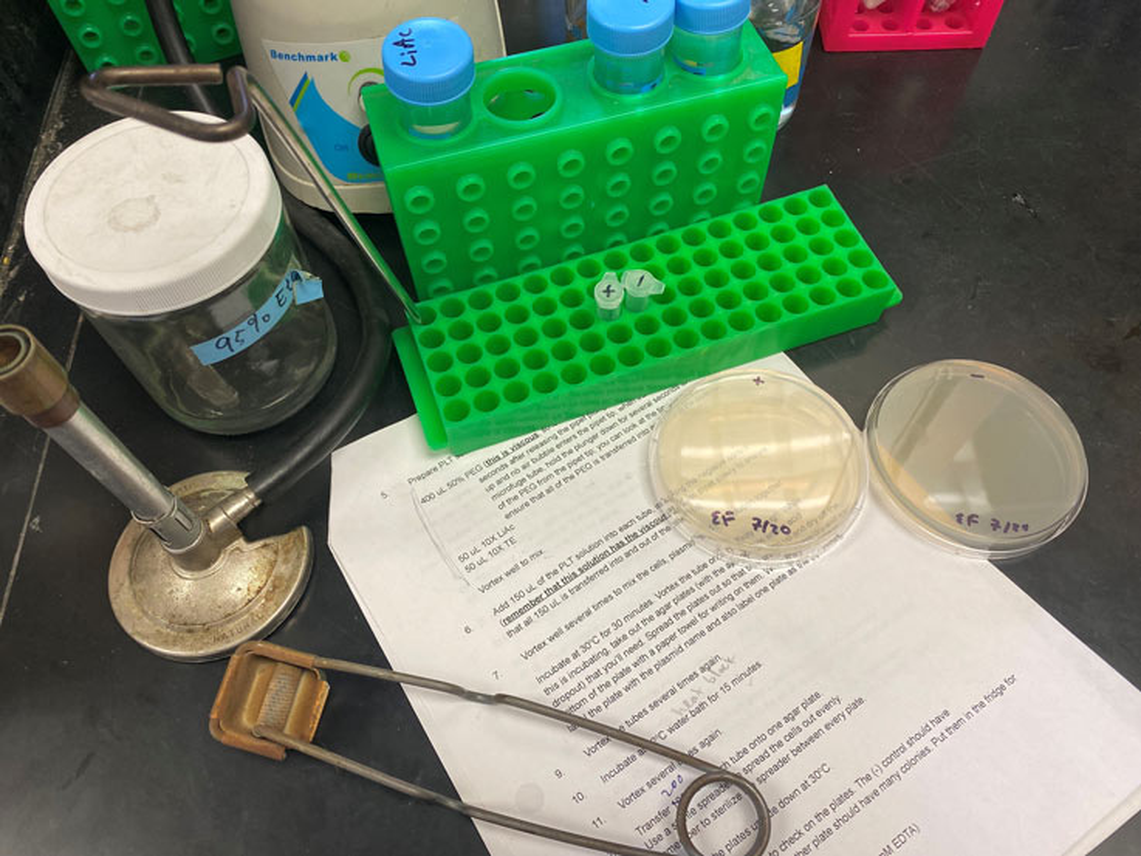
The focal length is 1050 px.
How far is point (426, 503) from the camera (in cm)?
42.7
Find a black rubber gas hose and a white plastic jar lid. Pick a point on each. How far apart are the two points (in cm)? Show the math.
Black rubber gas hose: pixel (361, 364), depth ~ 43.7 cm
White plastic jar lid: pixel (150, 219), depth ~ 36.0 cm
Offset across the image ~ 7.2 cm
Depth offset = 43.7 - 36.0 = 7.7 cm
Total distance = sqrt(offset across the image**2 + depth offset**2) = sqrt(7.2**2 + 7.7**2) = 10.5 cm
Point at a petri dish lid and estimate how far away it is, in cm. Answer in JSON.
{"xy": [976, 458], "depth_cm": 43.3}
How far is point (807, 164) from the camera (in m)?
0.52
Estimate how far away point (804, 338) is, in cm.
46.4
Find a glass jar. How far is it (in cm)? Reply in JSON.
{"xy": [186, 271], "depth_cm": 35.0}
